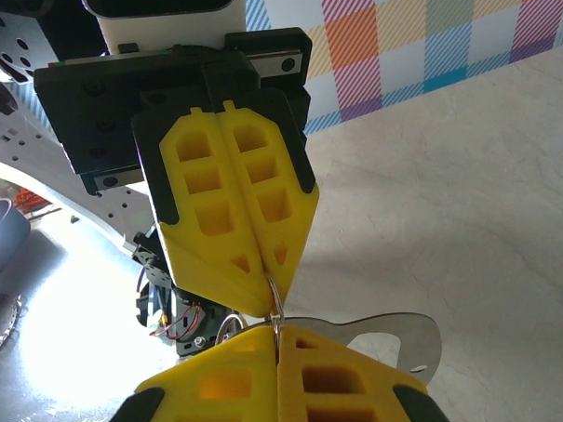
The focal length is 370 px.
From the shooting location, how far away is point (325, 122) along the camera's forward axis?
0.751 meters

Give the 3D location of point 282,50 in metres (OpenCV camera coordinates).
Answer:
(0.000, -0.066, 0.150)

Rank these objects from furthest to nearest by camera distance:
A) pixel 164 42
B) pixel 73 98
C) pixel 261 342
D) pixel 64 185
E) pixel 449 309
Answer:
pixel 449 309
pixel 64 185
pixel 164 42
pixel 73 98
pixel 261 342

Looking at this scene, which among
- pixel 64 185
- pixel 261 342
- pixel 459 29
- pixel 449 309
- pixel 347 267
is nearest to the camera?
pixel 261 342

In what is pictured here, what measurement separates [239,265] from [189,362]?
3.6cm

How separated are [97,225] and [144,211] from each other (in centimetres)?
5.4

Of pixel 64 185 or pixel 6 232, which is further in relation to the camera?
pixel 6 232

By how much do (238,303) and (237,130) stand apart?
0.177 feet

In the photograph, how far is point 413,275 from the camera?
45.9 centimetres

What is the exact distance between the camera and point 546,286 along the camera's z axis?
41.1cm

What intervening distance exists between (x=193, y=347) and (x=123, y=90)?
16.03 inches

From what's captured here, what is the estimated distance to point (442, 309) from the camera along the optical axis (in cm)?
42.2

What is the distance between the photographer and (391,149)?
61.2 cm

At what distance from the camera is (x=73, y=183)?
1.255 ft

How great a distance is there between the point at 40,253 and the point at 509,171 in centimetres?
80.5

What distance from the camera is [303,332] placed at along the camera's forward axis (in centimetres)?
8.5

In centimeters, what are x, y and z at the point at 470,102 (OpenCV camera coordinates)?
(32.5, -18.7, 63.4)

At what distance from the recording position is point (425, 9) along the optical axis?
628 mm

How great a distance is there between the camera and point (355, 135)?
65.8cm

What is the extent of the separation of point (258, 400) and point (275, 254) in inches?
2.04

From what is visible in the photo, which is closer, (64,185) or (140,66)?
(140,66)

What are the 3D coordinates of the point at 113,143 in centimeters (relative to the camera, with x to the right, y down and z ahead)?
(-6.2, -2.5, 13.4)

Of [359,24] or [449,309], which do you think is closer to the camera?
[449,309]
